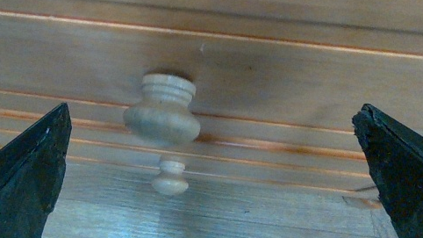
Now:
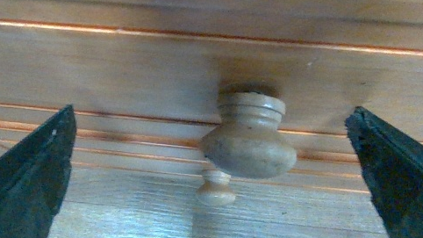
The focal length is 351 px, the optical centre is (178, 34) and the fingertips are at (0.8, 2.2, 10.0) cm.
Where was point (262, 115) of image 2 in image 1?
[173, 93]
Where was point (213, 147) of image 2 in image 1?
[130, 117]
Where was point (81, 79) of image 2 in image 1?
[28, 61]
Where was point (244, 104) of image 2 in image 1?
[158, 84]
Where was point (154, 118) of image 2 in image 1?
[97, 101]
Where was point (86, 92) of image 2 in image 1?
[34, 74]
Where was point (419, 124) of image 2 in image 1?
[310, 107]
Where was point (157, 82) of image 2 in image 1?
[91, 64]
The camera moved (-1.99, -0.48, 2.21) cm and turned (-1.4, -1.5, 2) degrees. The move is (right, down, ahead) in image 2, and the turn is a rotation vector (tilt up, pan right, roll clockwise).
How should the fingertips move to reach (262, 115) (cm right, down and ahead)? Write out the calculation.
Match in image 1: (173, 93)
Lens distortion: small
Corrected for the turn = (173, 93) rotated by (1.4, 1.5, -2) degrees = (184, 84)
Disparity in x = 184 − 262 = -78 px
Pixels from centre = 184 − 178 = 6 px
Depth = (focal length × move right − pixels from centre × move ahead) ÷ disparity = (351 × (-1.99) − 6 × 2.21) ÷ (-78) = (-698.49 − 13.26) ÷ (-78) = -711.75 ÷ (-78) = 9.1 cm
Right of the camera = (x − centre x) × depth ÷ focal length = (262 − 178) × 9.1 ÷ 351 = 2.2 cm
Down from the camera = (y − centre y) × depth ÷ focal length = (115 − 34) × 9.1 ÷ 351 = 2.1 cm
Offset = (right, down, depth) − fingertips = (2.2, 2.1, 9.1) − (0.8, 2.2, 10.0) = (1.4, -0.1, -0.9) cm
Would the fingertips close on that exact spot? yes
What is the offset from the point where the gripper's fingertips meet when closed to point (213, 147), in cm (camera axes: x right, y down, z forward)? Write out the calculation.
Match in image 1: (130, 117)
Lens distortion: small
Corrected for the turn = (130, 117) rotated by (1.4, 1.5, -2) degrees = (142, 109)
Disparity in x = 142 − 213 = -71 px
Pixels from centre = 142 − 178 = -36 px
Depth = (focal length × move right − pixels from centre × move ahead) ÷ disparity = (351 × (-1.99) − (-36) × 2.21) ÷ (-71) = (-698.49 − (-79.56)) ÷ (-71) = -618.93 ÷ (-71) = 8.7 cm
Right of the camera = (x − centre x) × depth ÷ focal length = (213 − 178) × 8.7 ÷ 351 = 0.9 cm
Down from the camera = (y − centre y) × depth ÷ focal length = (147 − 34) × 8.7 ÷ 351 = 2.8 cm
Offset = (right, down, depth) − fingertips = (0.9, 2.8, 8.7) − (0.8, 2.2, 10.0) = (0.1, 0.6, -1.3) cm
Would the fingertips close on that exact spot? yes
